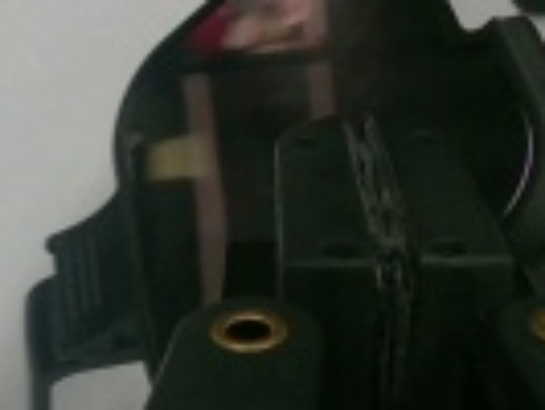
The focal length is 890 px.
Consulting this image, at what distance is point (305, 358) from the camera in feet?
0.23

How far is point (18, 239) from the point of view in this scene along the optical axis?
25.3 centimetres

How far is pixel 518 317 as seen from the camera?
73mm

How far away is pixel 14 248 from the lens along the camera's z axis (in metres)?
0.25

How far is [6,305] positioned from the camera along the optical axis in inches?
9.50

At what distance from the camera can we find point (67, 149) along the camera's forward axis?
0.27m

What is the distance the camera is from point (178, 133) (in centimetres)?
13.1

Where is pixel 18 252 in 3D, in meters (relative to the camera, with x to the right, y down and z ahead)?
(-0.071, 0.013, 0.251)

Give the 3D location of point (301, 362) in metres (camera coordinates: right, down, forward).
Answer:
(0.002, 0.012, 0.069)

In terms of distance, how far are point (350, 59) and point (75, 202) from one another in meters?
0.14

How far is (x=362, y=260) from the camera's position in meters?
0.08

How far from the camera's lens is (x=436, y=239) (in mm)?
80

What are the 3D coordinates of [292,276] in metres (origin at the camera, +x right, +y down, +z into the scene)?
(0.002, 0.006, 0.079)
